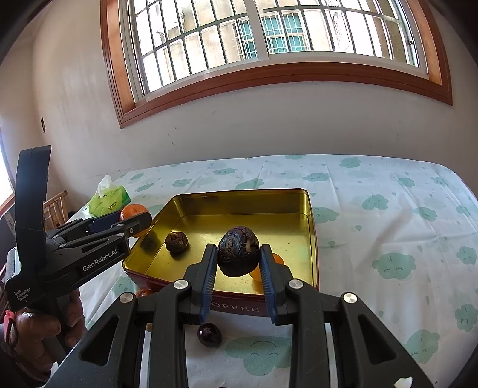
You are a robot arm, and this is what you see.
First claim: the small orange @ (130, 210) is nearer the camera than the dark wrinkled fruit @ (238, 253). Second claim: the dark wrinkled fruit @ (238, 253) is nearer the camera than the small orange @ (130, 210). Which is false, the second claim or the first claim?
the first claim

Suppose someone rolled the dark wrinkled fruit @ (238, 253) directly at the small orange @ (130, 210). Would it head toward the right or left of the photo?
left

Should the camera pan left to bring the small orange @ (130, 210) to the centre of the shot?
yes

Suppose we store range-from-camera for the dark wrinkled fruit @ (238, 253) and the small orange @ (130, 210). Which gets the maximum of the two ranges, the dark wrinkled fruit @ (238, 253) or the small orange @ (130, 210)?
the small orange

